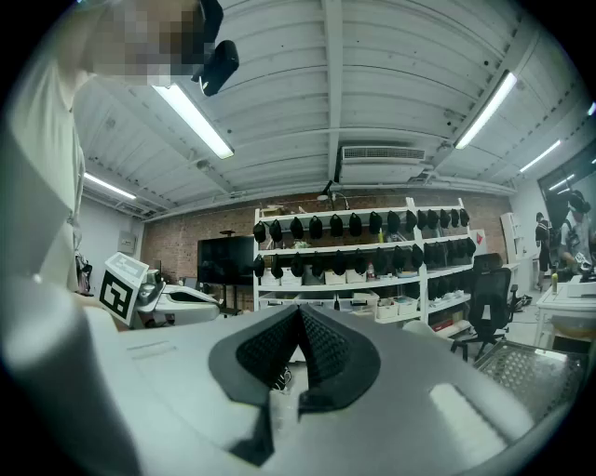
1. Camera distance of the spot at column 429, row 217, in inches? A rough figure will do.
~52 in
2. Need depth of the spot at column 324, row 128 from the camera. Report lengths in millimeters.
~1354 mm
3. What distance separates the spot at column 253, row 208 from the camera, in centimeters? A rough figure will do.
~254 cm
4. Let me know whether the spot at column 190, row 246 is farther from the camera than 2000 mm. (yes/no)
Yes
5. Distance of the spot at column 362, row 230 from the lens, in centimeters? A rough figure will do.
~209 cm
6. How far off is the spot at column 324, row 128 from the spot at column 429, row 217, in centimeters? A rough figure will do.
~161 cm
